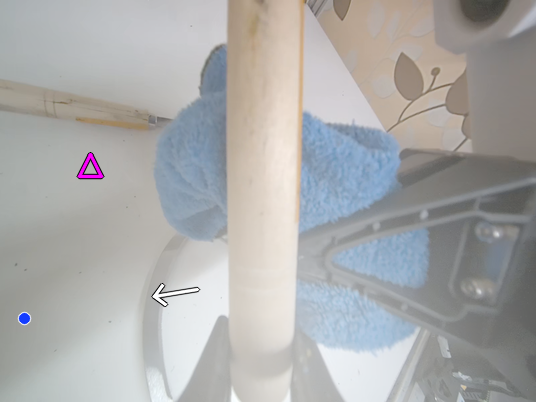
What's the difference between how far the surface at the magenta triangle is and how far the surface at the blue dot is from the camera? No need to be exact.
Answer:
About 5 centimeters
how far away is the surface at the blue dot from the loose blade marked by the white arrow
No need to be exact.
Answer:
About 8 centimeters
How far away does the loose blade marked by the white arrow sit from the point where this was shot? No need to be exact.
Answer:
About 20 centimeters
